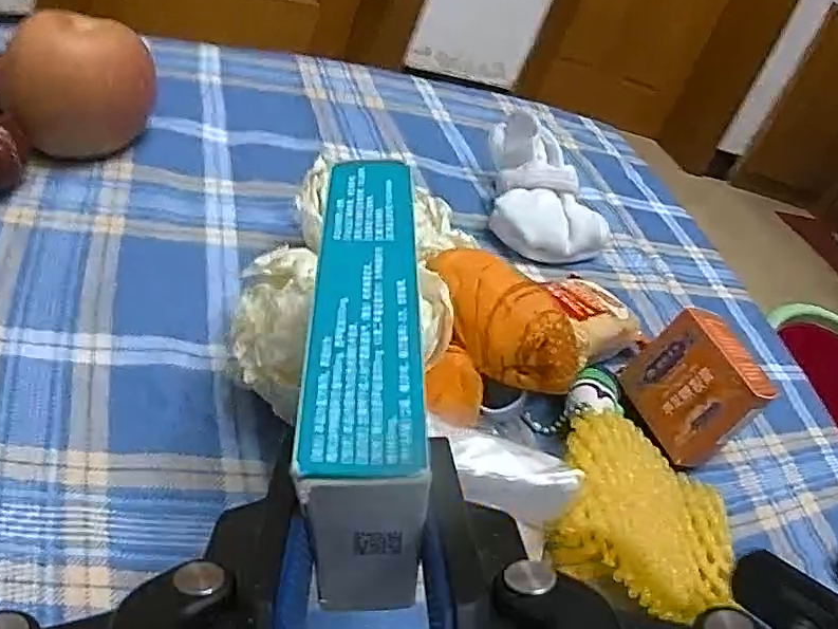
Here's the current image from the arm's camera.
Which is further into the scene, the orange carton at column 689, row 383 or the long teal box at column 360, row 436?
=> orange carton
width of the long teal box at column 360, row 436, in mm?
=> 18
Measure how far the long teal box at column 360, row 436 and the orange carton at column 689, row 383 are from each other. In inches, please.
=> 7.4
